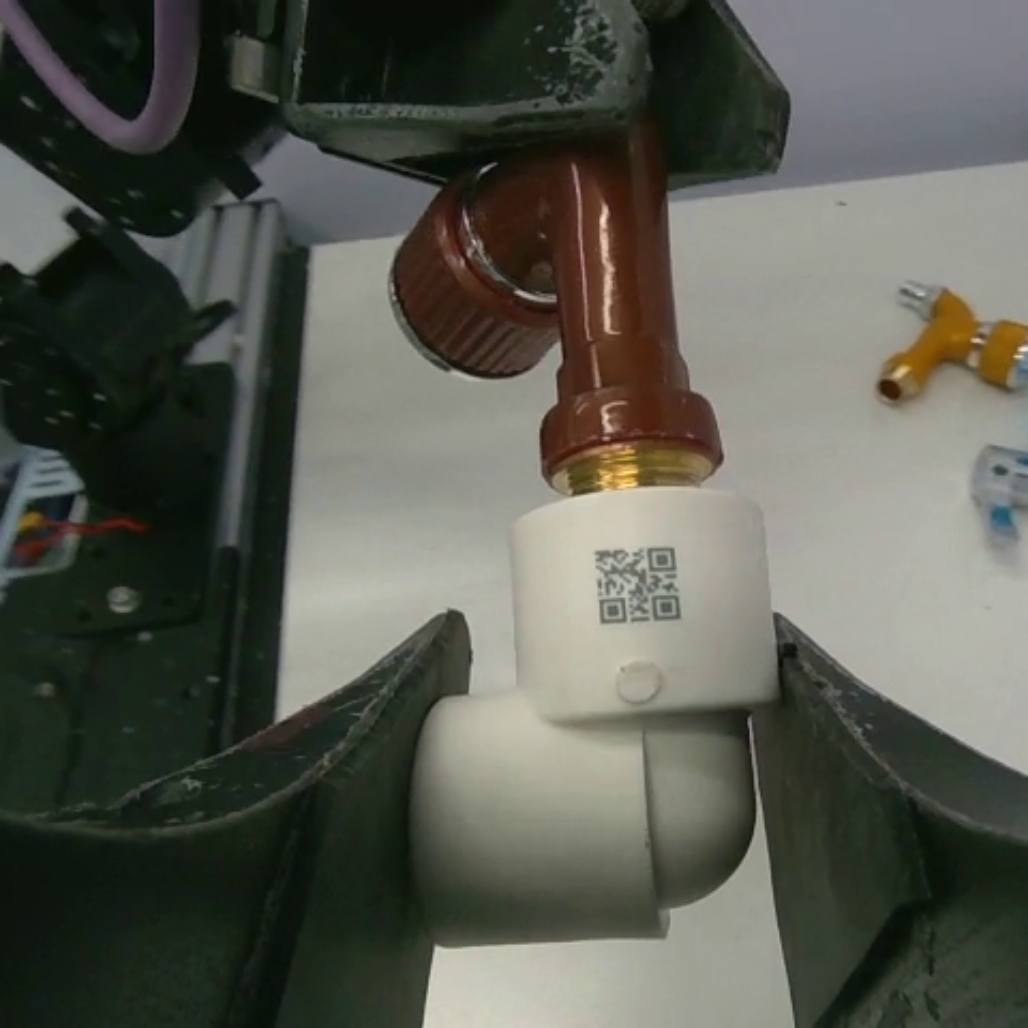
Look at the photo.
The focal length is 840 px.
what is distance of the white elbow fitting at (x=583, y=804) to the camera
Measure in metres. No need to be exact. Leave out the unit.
0.11
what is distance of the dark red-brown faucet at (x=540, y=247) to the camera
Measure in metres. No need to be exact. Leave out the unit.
0.15
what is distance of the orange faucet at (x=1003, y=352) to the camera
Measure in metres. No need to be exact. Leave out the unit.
0.50
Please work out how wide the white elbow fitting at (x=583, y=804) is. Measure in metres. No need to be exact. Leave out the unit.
0.04
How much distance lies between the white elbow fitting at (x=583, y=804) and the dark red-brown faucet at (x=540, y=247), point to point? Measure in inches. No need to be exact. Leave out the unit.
4
